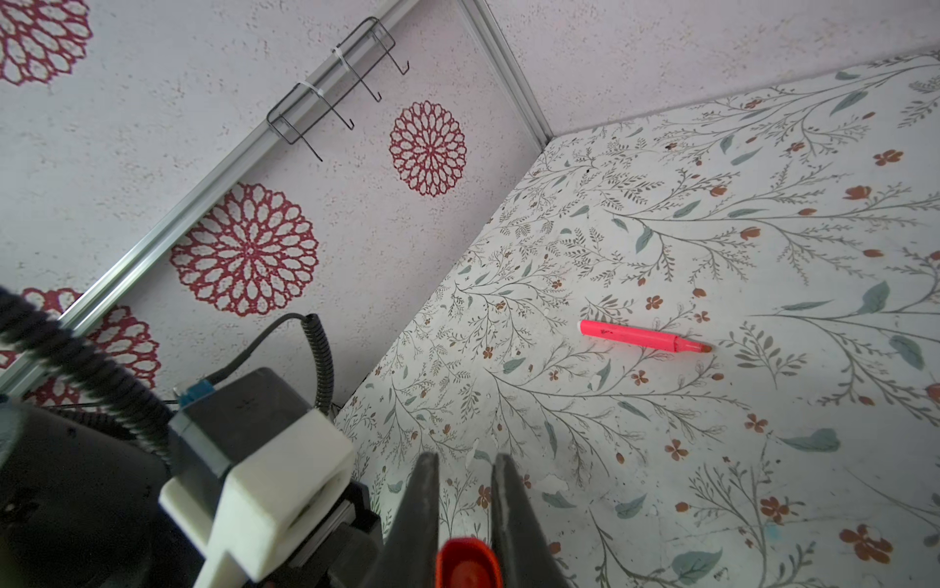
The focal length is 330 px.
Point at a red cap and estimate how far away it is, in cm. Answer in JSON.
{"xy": [468, 566], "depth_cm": 5.8}
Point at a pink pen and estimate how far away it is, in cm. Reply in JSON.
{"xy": [631, 335], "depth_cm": 31.6}
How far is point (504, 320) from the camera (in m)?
0.46
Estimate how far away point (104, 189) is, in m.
0.45
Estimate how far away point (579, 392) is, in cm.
32.8
